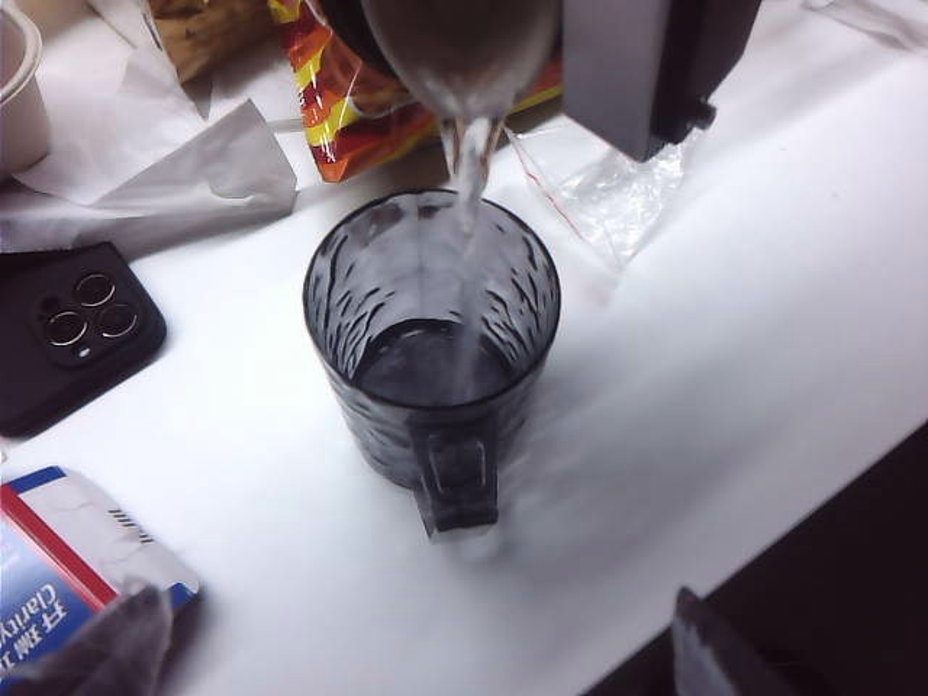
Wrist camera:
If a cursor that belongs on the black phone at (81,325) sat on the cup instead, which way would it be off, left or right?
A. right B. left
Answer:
A
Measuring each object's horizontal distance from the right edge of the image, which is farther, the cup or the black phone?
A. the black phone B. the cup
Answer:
A
